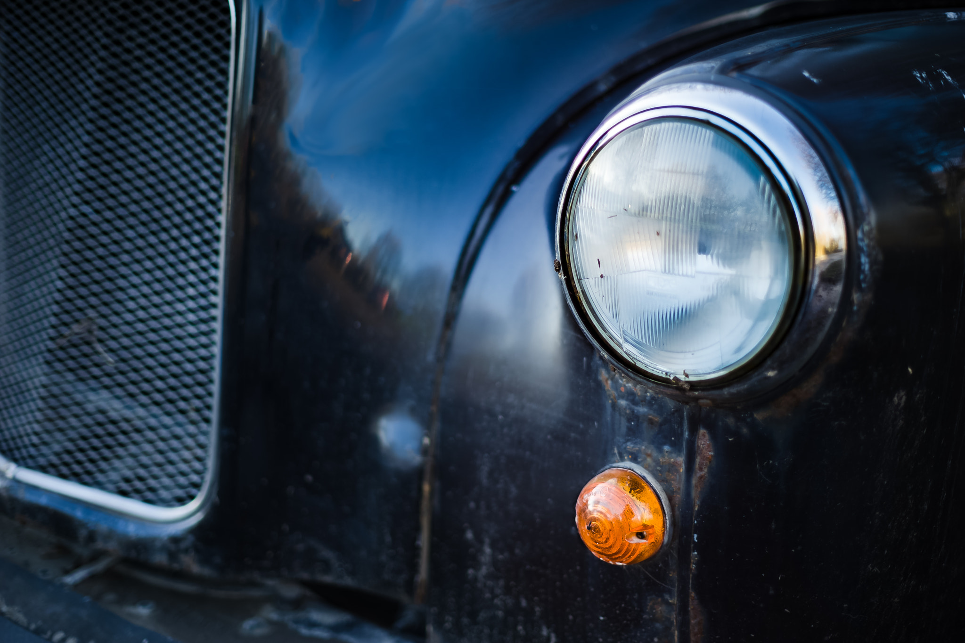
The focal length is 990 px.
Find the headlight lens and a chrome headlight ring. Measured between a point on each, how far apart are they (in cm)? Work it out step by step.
Headlight lens: pixel (681, 248), depth ≈ 62.3 cm
Chrome headlight ring: pixel (799, 203), depth ≈ 59.8 cm
Difference in the image plane ≈ 7.1 cm
Depth difference = 62.3 − 59.8 = 2.5 cm
Total distance = √(difference in the image plane² + depth difference²) = √(7.1² + 2.5²) = 7.5 cm
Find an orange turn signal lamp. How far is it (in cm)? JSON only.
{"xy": [624, 515], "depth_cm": 71.3}
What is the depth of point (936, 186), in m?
0.62
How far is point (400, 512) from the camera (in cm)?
88.4
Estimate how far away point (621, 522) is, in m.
0.71
